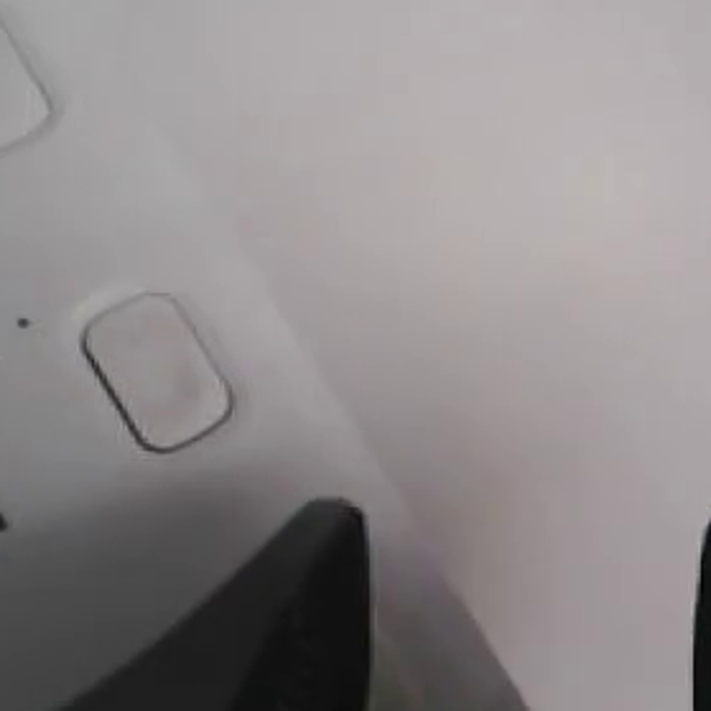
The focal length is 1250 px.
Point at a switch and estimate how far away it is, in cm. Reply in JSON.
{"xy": [151, 360], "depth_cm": 14.4}
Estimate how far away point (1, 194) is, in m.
0.146
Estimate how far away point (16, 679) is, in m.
0.134
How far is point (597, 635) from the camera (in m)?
0.177
